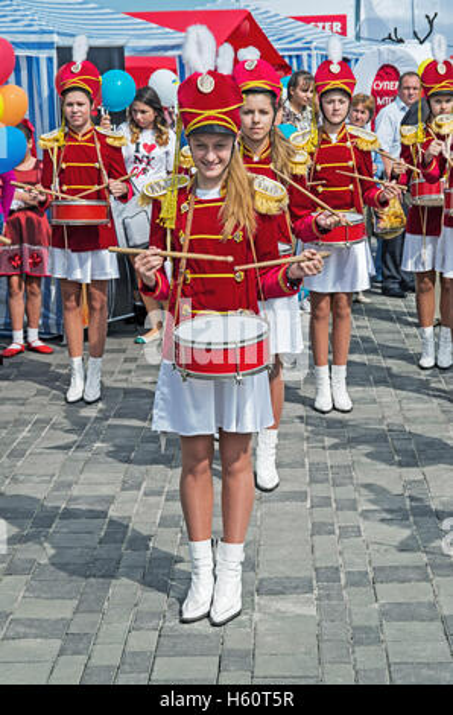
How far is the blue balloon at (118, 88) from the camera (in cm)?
897.7
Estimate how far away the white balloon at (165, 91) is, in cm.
1034.4
